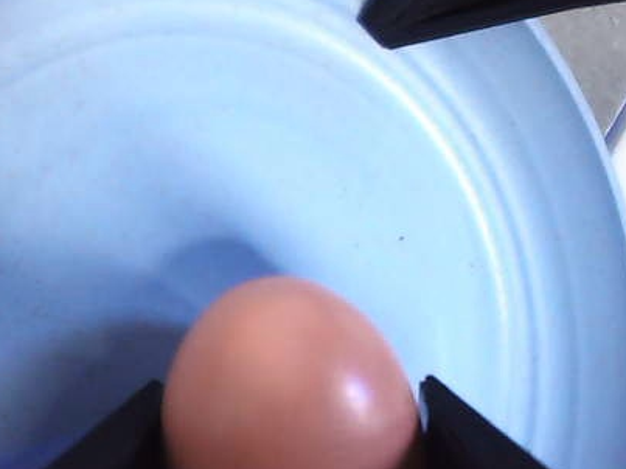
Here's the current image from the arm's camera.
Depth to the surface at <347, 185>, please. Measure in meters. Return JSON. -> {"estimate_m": 0.150}
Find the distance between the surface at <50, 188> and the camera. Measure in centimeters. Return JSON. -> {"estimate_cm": 11.9}
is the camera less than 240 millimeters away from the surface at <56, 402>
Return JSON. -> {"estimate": true}
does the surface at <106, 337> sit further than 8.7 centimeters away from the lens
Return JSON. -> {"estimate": true}
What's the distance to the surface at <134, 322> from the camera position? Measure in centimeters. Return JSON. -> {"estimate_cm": 12.8}
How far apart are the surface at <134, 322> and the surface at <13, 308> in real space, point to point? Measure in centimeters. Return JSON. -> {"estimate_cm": 2.1}
